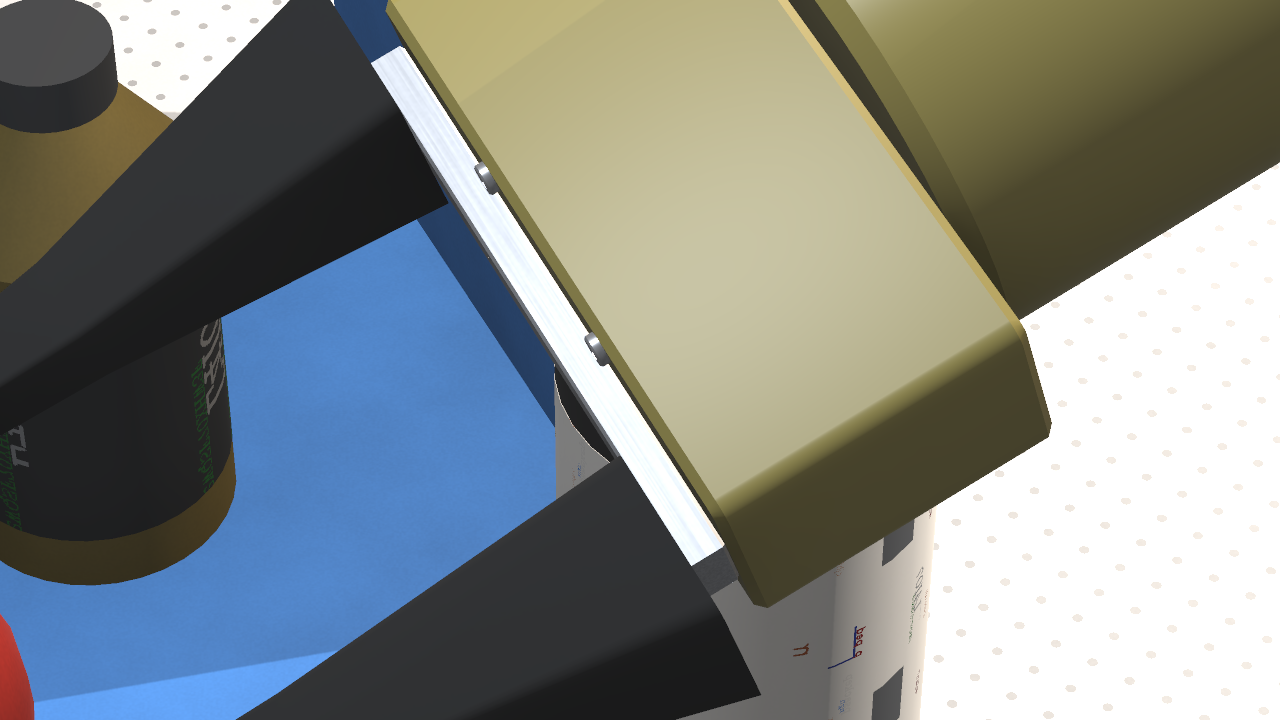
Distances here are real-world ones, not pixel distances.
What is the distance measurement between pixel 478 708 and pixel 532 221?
72mm

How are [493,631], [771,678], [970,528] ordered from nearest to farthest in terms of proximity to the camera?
1. [493,631]
2. [771,678]
3. [970,528]

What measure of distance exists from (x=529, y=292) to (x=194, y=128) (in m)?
0.06

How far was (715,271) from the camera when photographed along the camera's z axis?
0.55m

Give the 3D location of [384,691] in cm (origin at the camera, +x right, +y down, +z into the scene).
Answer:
(-3.5, 4.5, 54.0)

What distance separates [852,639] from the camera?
77.4 centimetres

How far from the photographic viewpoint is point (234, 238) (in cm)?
58.0

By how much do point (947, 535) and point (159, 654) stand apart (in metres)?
0.19

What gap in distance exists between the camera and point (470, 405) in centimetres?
96.0

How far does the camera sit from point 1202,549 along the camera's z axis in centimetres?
93.7

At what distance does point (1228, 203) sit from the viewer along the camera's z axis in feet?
3.36

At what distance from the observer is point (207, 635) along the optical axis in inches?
35.67

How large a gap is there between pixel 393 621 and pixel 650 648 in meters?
0.04

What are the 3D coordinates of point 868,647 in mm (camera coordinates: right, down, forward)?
(45, 57, 779)

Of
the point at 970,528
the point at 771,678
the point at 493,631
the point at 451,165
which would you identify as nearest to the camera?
the point at 493,631

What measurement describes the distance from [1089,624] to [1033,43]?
39.7 cm

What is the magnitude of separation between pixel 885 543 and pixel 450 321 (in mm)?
243

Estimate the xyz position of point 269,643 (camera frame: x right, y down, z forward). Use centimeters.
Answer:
(-8.5, 6.5, 90.4)

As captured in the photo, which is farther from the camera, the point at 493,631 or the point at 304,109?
the point at 304,109

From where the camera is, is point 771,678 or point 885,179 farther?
point 771,678

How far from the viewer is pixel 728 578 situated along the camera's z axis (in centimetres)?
55.0

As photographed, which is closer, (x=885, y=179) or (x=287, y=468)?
(x=885, y=179)

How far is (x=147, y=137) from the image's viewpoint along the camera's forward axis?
2.826 ft
